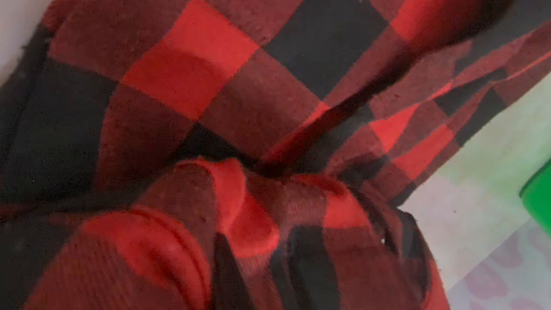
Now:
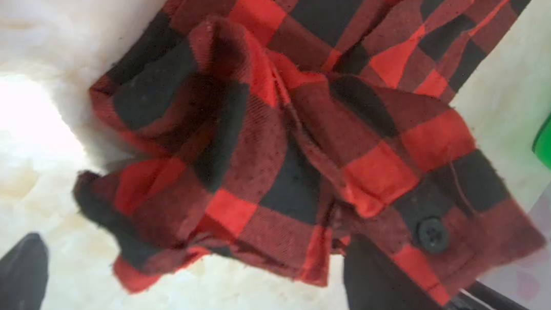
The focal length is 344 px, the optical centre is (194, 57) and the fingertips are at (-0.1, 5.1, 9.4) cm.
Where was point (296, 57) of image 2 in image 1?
[267, 108]
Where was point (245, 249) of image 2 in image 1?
out of view
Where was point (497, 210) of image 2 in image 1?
out of view
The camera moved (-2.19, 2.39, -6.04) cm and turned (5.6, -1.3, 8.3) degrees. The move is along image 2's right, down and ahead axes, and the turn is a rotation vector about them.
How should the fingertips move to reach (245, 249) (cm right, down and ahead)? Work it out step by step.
Match in image 1: out of view, so can't triangulate
Depth by eye ~ 14.7 cm
Right of the camera ~ 2.2 cm
Down from the camera ~ 7.7 cm
Offset = (right, down, depth) - fingertips = (2.2, 7.7, 14.7) - (-0.1, 5.1, 9.4) = (2.3, 2.6, 5.3) cm
Would closing now pinch that exact spot? no
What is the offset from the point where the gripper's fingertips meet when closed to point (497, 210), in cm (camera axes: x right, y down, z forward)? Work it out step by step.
Match in image 1: out of view, so can't triangulate
Depth by eye ~ 14.6 cm
Right of the camera ~ 12.9 cm
Down from the camera ~ 6.1 cm
Offset = (right, down, depth) - fingertips = (12.9, 6.1, 14.6) - (-0.1, 5.1, 9.4) = (13.0, 1.0, 5.2) cm
Would closing now pinch that exact spot? no
